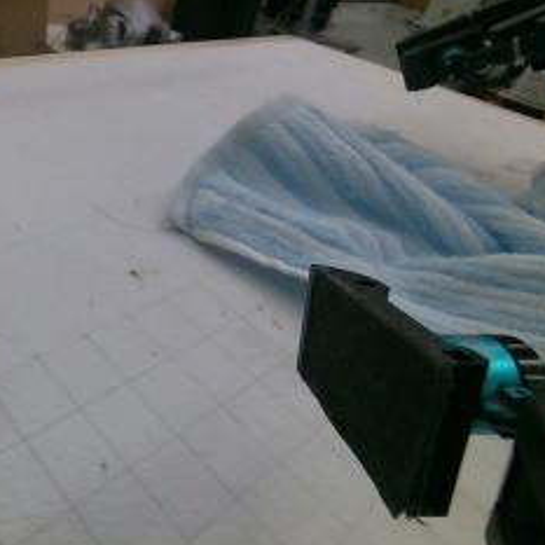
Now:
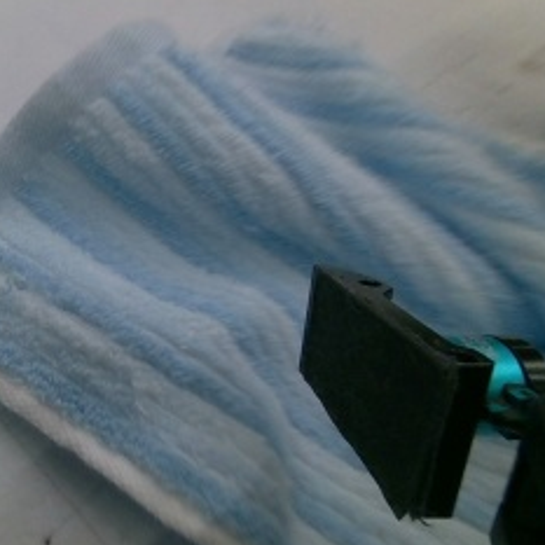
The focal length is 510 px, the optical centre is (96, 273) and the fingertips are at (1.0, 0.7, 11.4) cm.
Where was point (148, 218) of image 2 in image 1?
[293, 187]
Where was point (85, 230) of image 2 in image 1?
[260, 189]
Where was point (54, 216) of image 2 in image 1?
[243, 181]
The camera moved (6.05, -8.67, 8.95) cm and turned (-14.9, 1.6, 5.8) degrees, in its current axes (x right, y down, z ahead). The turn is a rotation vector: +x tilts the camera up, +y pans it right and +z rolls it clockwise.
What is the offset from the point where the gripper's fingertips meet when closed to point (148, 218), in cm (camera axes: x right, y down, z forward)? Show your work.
Same point in image 1: (293, 187)
Lens distortion: small
Without the rotation = (293, 187) rotated by (14.9, -1.6, -5.8) degrees = (276, 22)
Shift in y = 22 - 218 = -196 px
Pixels from centre = 22 - 273 = -251 px
Depth = (focal length · move down - pixels from centre · move ahead) / shift = (510 · (-8.67) - (-251) · 8.95) / (-196) = (-4421.7 - (-2246.45)) / (-196) = -2175.25 / (-196) = 11.1 cm
Right of the camera = (x - centre x) · depth / focal length = (148 - 96) · 11.1 / 510 = 1.1 cm
Down from the camera = (y - centre y) · depth / focal length = (218 - 273) · 11.1 / 510 = -1.2 cm
From the fingertips = (right, down, depth) - fingertips = (1.1, -1.2, 11.1) - (1.0, 0.7, 11.4) = (0.1, -1.9, -0.3) cm
Between the fingers? no
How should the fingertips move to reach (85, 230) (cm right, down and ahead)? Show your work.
Same point in image 1: (260, 189)
Lens distortion: small
Without the rotation = (260, 189) rotated by (14.9, -1.6, -5.8) degrees = (241, 27)
Shift in y = 27 - 230 = -203 px
Pixels from centre = 27 - 273 = -246 px
Depth = (focal length · move down - pixels from centre · move ahead) / shift = (510 · (-8.67) - (-246) · 8.95) / (-203) = (-4421.7 - (-2201.7)) / (-203) = -2220 / (-203) = 10.9 cm
Right of the camera = (x - centre x) · depth / focal length = (85 - 96) · 10.9 / 510 = -0.2 cm
Down from the camera = (y - centre y) · depth / focal length = (230 - 273) · 10.9 / 510 = -0.9 cm
From the fingertips = (right, down, depth) - fingertips = (-0.2, -0.9, 10.9) - (1.0, 0.7, 11.4) = (-1.2, -1.6, -0.5) cm
Between the fingers? maybe
